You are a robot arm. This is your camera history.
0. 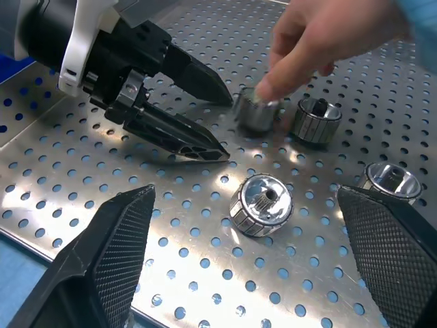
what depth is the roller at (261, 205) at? 161mm
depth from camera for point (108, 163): 208mm
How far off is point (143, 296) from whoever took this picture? 153mm
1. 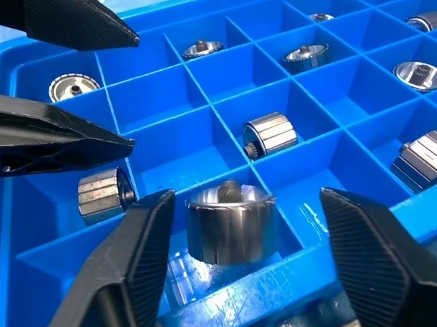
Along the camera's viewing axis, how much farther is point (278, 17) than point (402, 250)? 184mm
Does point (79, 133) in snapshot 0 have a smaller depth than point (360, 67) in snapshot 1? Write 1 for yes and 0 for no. 0
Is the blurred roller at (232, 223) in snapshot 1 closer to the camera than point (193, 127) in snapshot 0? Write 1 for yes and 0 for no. 1
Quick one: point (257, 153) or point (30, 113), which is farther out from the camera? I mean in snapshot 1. point (257, 153)
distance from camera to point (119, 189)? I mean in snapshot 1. 144mm
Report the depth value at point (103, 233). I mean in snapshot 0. 67mm
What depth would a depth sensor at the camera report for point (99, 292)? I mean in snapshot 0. 61mm
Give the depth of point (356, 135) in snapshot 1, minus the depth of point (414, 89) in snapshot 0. -127mm
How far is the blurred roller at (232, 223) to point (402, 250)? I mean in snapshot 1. 52mm
